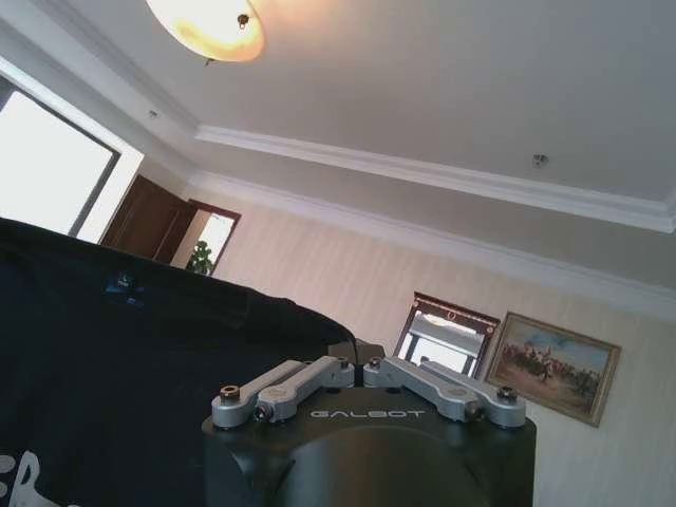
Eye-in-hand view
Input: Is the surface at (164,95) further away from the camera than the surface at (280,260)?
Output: No.
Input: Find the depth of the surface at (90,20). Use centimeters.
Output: 284 centimetres.
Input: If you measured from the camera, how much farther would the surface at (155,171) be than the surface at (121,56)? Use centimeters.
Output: 158 centimetres.
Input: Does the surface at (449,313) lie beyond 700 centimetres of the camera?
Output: No.
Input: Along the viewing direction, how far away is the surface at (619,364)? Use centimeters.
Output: 286 centimetres.
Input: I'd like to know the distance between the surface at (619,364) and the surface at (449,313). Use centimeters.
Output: 121 centimetres.
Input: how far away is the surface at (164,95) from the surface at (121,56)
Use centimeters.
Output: 46 centimetres.
